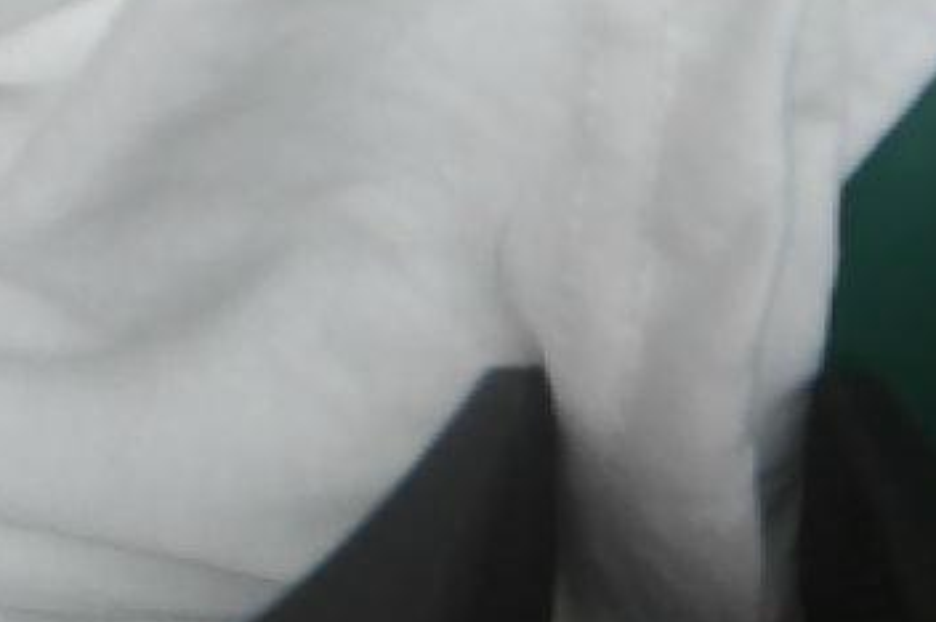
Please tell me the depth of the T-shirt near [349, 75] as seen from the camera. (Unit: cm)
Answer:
12.4cm.
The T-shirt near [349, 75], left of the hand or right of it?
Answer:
Left.
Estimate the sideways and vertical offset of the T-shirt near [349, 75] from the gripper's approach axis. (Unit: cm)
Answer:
Left by 3.1cm, up by 3.3cm.
